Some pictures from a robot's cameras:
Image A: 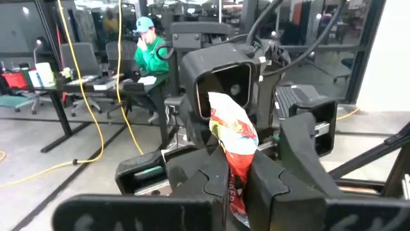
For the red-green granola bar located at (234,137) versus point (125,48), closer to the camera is the red-green granola bar located at (234,137).
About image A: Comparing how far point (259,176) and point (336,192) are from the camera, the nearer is point (259,176).
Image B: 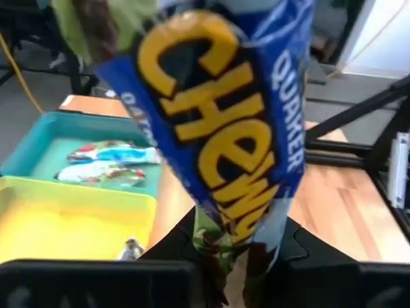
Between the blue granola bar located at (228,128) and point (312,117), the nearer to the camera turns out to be the blue granola bar located at (228,128).
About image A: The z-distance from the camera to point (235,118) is 9 cm.
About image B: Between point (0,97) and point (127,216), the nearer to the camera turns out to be point (127,216).
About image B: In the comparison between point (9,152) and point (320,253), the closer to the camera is point (320,253).
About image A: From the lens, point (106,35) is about 349 cm away.
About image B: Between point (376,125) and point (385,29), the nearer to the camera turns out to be point (376,125).
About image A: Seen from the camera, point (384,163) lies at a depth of 176 cm.
